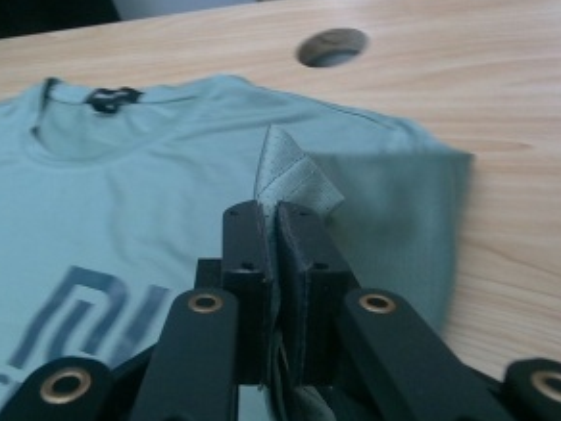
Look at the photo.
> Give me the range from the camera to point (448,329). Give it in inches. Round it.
6 in
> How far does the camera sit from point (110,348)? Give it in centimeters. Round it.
18 cm
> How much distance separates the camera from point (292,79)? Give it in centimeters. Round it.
29 cm
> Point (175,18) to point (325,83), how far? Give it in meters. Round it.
0.21 m
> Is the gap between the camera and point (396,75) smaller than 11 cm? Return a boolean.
false
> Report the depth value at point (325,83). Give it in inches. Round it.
11 in
